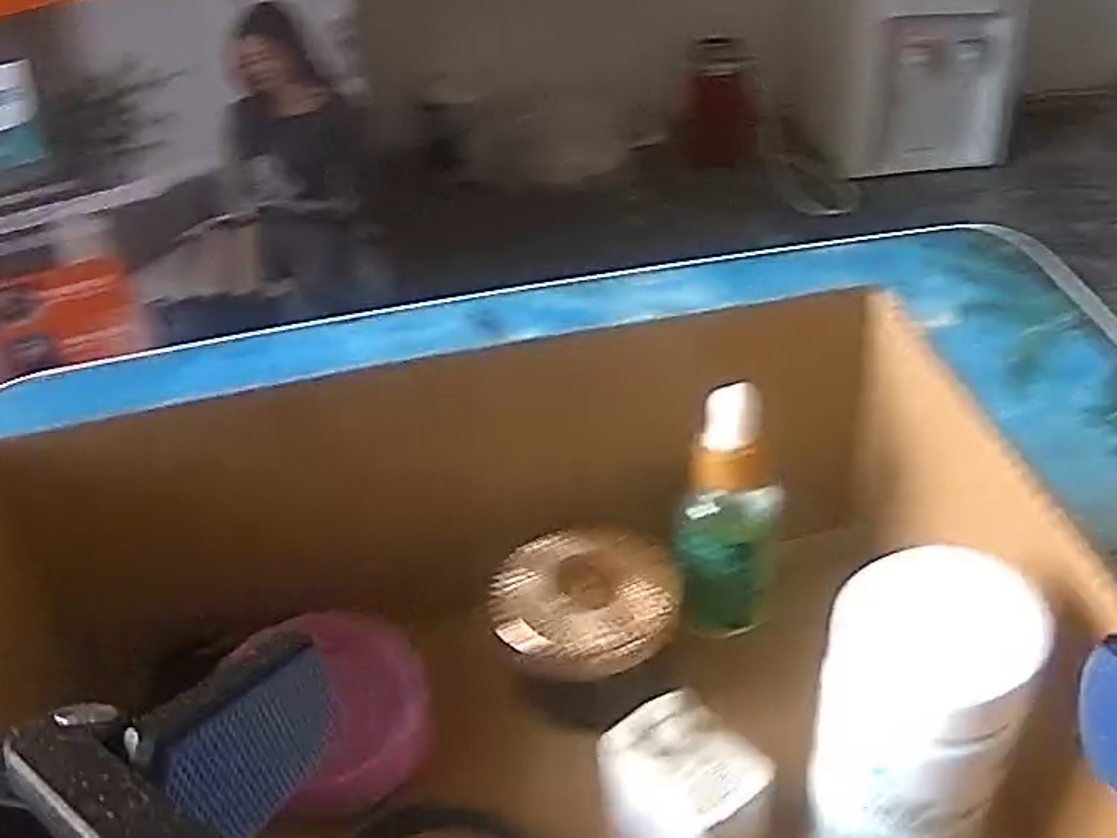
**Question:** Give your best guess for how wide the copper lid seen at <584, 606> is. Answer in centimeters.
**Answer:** Around 6.4 cm.

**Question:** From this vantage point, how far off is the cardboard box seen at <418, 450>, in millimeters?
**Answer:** Around 381 mm.

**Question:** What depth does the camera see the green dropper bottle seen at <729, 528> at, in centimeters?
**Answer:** Around 39.1 cm.

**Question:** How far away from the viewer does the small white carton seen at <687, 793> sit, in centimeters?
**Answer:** Around 31.1 cm.

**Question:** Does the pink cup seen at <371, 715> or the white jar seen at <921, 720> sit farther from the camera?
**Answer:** The pink cup.

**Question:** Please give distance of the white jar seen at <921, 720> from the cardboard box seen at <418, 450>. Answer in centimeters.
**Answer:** Around 19.4 cm.

